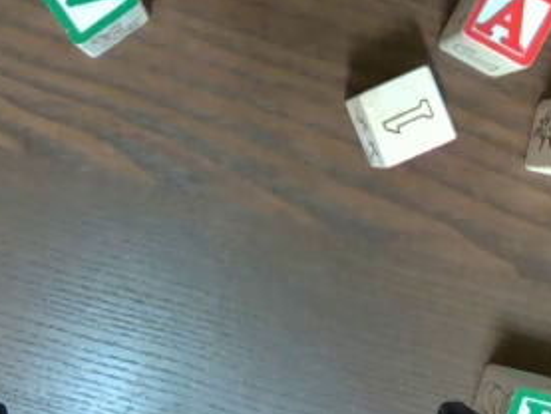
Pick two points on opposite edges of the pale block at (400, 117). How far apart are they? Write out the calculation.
Actual size ≈ 3.0 cm
Edges: (386, 82), (417, 156)
Apparent size = √((417 - 386)² + (156 - 82)²) = 80 px
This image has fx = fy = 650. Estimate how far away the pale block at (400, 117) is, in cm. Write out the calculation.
Depth = focal length × actual size / apparent size = 650 × 3.0 / 80 = 24.4 cm
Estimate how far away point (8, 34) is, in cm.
27.6
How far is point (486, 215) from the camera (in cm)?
27.7
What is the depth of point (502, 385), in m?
0.27
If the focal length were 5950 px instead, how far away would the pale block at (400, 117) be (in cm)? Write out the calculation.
Depth = focal length × actual size / apparent size = 5950 × 3.0 / 80 = 223.1 cm
